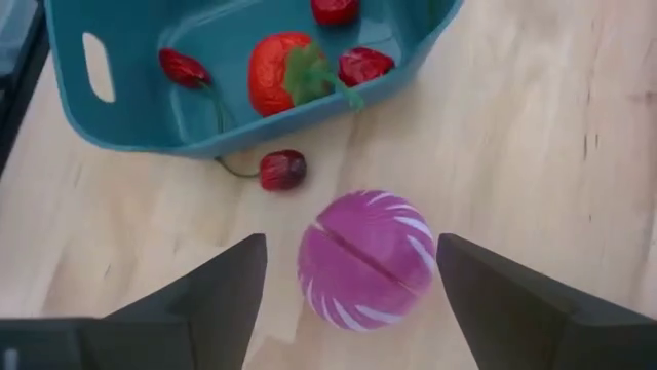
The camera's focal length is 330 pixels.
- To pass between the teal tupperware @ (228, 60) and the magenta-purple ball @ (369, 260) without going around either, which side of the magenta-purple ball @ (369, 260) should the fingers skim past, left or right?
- left
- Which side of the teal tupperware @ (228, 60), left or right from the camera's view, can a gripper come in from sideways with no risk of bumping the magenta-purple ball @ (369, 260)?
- left
